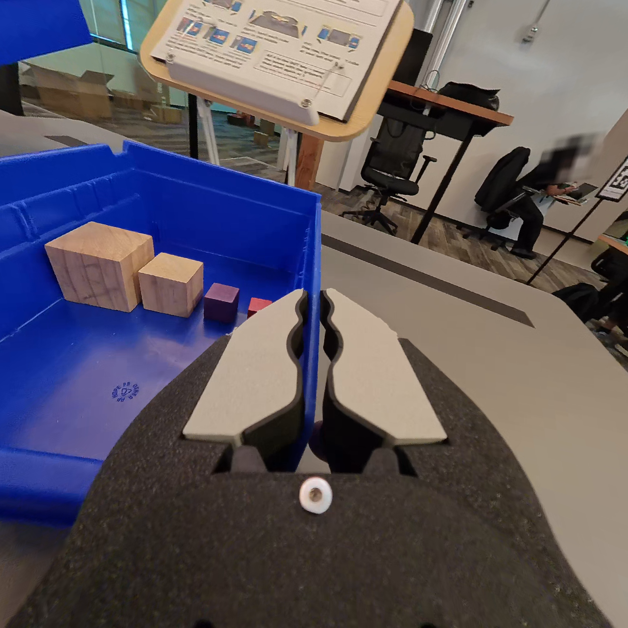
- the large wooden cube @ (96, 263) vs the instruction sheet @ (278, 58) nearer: large wooden cube
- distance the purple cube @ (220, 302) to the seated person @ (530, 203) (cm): 425.5
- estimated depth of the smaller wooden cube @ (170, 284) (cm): 21.3
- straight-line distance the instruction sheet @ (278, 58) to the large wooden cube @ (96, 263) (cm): 36.1
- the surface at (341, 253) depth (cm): 44.5
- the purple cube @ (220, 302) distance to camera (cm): 22.5
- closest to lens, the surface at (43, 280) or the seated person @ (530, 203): surface at (43, 280)
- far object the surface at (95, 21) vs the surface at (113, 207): surface at (95, 21)
